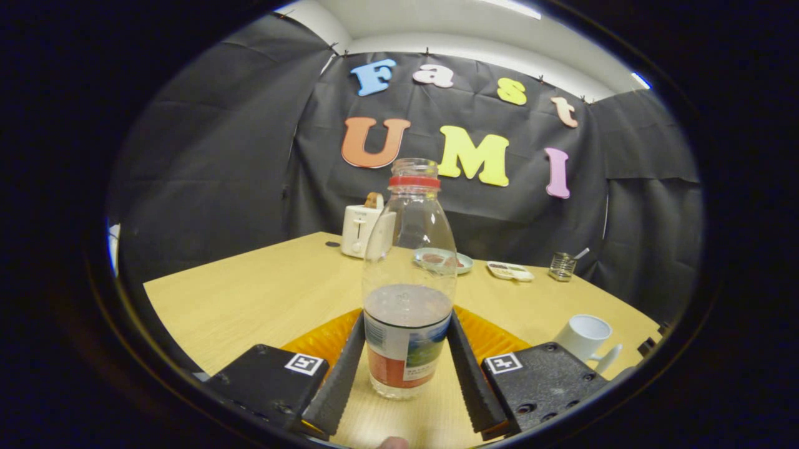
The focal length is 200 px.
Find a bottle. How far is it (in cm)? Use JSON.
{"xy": [412, 254], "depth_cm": 10.0}
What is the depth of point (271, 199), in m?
0.82
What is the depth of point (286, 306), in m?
0.26
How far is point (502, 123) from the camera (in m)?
0.84
